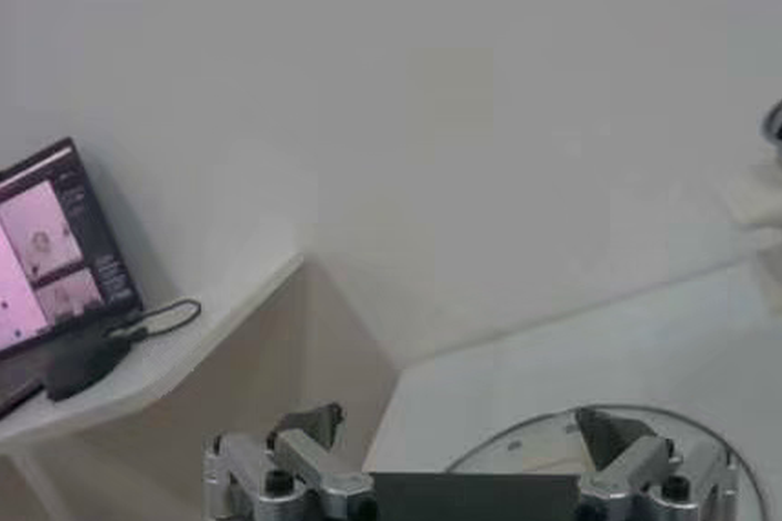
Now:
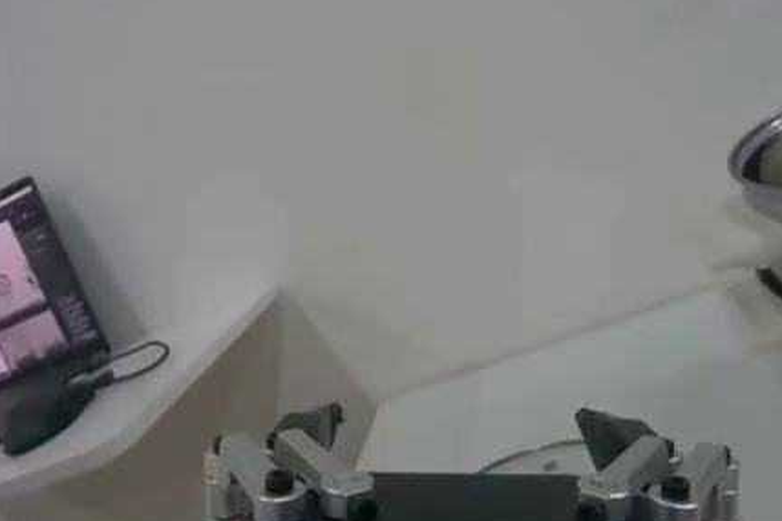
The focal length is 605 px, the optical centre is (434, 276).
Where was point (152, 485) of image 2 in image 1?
[182, 441]
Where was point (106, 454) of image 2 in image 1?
[143, 400]
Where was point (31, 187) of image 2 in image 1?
[71, 148]
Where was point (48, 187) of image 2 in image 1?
[86, 148]
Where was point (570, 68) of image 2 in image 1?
[604, 34]
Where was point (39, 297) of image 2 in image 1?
[77, 255]
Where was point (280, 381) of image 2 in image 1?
[307, 343]
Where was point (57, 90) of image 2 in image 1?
[95, 52]
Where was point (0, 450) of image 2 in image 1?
[43, 396]
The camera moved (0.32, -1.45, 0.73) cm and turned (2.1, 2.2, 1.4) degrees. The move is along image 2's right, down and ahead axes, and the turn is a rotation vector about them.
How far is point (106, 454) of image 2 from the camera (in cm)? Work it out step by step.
Match in image 1: (143, 400)
Lens distortion: small
With the camera's turn undone = (143, 400) rotated by (-2.1, -2.2, -1.4) degrees = (115, 434)
Parallax in y = 434 − 454 = -20 px
Pixels from centre = 434 − 276 = 158 px
Depth = (focal length × move down − pixels from centre × move ahead) / parallax = (605 × (-1.45) − 158 × 0.73) / (-20) = (-877.25 − 115.34) / (-20) = -992.59 / (-20) = 49.6 cm
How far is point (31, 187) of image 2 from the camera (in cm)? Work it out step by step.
Match in image 1: (71, 148)
Lens distortion: small
With the camera's turn undone = (71, 148) rotated by (-2.1, -2.2, -1.4) degrees = (38, 177)
Parallax in y = 177 − 187 = -10 px
Pixels from centre = 177 − 276 = -99 px
Depth = (focal length × move down − pixels from centre × move ahead) / parallax = (605 × (-1.45) − (-99) × 0.73) / (-10) = (-877.25 − (-72.27)) / (-10) = -804.98 / (-10) = 80.5 cm
